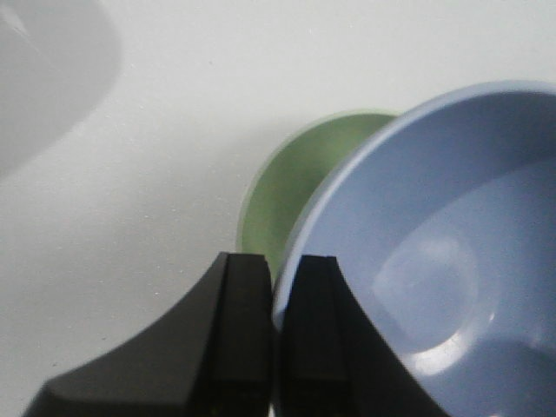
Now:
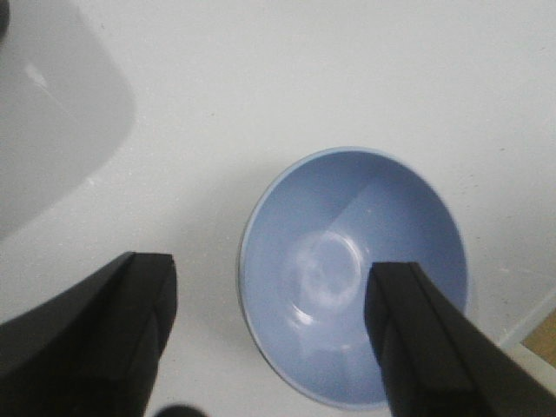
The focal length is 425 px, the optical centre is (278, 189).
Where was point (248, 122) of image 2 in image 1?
[249, 72]
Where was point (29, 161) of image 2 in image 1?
[2, 113]
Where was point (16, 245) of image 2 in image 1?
out of view
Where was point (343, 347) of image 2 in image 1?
hidden
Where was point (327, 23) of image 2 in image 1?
out of view
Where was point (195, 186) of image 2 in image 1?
[189, 144]
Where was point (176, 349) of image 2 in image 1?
hidden
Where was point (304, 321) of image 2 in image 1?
hidden
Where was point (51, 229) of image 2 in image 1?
[30, 190]
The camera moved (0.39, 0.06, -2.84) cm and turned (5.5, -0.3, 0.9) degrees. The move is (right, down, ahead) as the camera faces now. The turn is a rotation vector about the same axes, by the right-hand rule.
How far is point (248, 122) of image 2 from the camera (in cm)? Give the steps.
Match in image 1: (249, 72)
Lens distortion: small
With the camera's turn undone = (249, 72) rotated by (-5.5, 0.3, -0.9) degrees = (250, 115)
Disparity in y = 115 − 122 = -7 px, too small to triangulate
Depth by eye ≈ 30.8 cm
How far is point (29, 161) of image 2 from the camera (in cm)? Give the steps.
Match in image 1: (2, 113)
Lens distortion: small
With the camera's turn undone = (2, 113) rotated by (-5.5, 0.3, -0.9) degrees = (8, 159)
Disparity in x = 8 − 29 = -21 px
Pixels from centre = 8 − 278 = -270 px
Depth = (focal length × move right − pixels from centre × move ahead) / disparity = (425 × 0.39 − (-270) × (-2.84)) / (-21) = (165.75 − 766.8) / (-21) = -601.05 / (-21) = 28.6 cm
